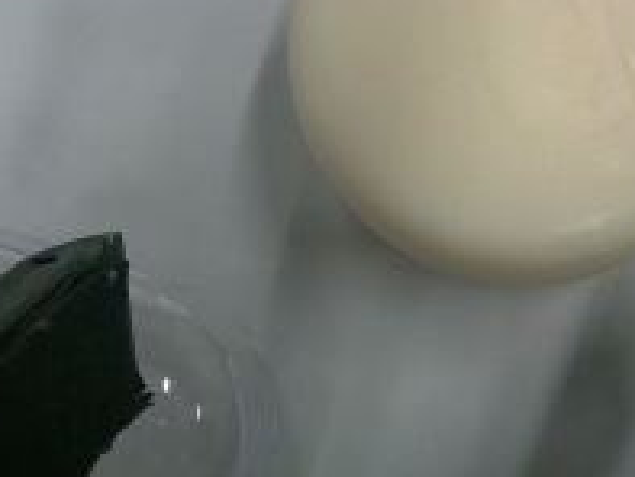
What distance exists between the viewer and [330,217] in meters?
0.130

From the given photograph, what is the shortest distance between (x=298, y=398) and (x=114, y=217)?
0.049m

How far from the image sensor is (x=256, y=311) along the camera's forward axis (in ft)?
0.430

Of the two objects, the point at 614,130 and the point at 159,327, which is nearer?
the point at 614,130

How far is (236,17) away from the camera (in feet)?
0.444

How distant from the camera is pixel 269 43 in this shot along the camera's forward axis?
134 millimetres

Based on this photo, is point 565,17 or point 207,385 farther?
point 207,385

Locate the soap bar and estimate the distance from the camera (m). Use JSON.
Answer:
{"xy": [527, 62], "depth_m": 0.088}

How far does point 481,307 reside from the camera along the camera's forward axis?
0.409 feet

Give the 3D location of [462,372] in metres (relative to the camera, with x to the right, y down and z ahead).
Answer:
(0.026, 0.024, 0.125)

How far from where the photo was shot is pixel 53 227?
0.138 m

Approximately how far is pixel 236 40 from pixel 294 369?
63mm

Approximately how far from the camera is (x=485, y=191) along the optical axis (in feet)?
0.287

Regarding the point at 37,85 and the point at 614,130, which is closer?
the point at 614,130

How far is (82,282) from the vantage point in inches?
3.32

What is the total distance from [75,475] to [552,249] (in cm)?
6.3

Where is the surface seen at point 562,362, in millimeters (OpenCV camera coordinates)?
(44, 22, 122)

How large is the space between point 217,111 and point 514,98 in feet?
0.211
